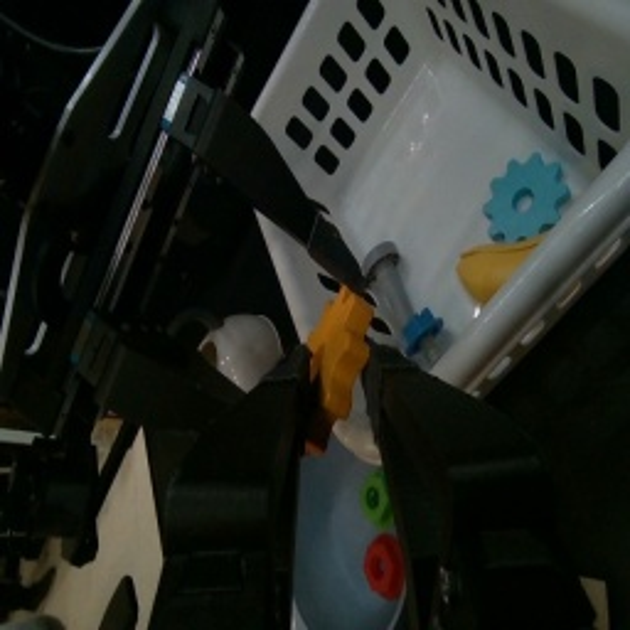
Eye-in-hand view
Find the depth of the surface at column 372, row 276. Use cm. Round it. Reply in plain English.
The surface at column 372, row 276 sits about 33 centimetres away.

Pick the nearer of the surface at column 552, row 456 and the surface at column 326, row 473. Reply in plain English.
Should be the surface at column 552, row 456.

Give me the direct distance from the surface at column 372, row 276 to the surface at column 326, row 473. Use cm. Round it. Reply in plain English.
Roughly 14 centimetres.

